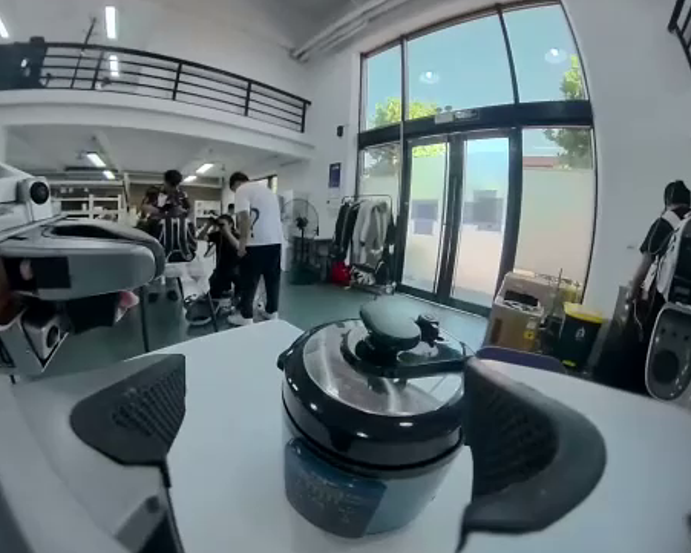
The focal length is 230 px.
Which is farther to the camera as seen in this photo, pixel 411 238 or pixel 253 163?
pixel 253 163

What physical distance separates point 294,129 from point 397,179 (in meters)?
3.150

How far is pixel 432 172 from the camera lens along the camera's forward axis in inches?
147.58

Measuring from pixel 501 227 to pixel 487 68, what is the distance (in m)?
2.597

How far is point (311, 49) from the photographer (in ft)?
13.838

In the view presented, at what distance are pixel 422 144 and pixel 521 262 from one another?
2.594 meters

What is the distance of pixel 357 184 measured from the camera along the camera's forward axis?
4.884 metres

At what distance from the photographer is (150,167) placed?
5015 mm

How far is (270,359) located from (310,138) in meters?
5.895

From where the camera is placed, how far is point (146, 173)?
509.2 cm

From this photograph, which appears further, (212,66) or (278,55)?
(278,55)

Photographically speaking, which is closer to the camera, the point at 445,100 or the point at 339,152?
the point at 445,100

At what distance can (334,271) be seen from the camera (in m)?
4.984

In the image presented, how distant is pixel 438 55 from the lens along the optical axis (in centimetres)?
304.3

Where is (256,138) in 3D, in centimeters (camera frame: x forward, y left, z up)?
(440.5, 196.3, 309.5)

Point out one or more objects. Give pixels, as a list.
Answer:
- cooker [368,434]

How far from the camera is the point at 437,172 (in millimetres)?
3688

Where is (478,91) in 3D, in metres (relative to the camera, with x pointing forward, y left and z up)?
(2.814, -2.239, 2.877)
